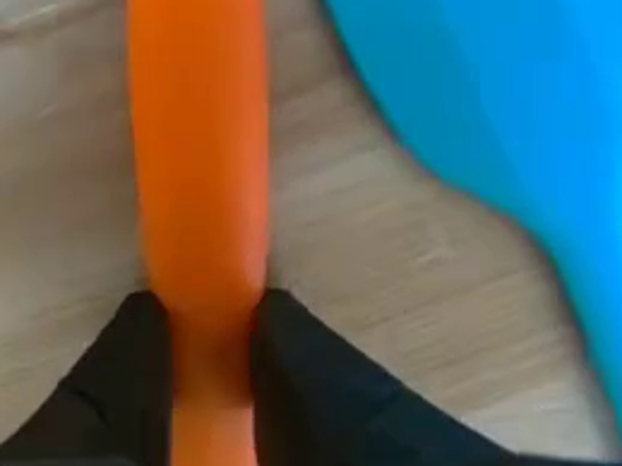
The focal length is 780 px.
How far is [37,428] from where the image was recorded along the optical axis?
64mm

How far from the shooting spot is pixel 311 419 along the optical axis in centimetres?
7.6

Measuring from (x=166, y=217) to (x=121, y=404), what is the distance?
0.079 ft

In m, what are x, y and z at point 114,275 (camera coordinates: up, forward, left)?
(-0.005, 0.092, 0.024)

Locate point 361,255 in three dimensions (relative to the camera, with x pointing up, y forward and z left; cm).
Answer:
(-0.3, 9.7, -0.6)

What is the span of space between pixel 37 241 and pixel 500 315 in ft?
0.189

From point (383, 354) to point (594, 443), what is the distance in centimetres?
3.1

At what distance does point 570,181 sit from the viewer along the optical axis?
0.311ft

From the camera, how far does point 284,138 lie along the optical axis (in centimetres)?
8.9

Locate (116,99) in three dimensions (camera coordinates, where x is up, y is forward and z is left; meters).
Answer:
(0.015, 0.085, 0.022)

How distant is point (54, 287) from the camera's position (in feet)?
0.301

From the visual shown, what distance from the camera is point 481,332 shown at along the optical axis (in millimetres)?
103

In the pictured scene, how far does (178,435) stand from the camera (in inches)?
3.74

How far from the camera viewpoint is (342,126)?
0.091 meters

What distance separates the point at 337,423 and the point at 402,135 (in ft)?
0.113

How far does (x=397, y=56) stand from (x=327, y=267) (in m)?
0.026

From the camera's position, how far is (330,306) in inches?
3.89
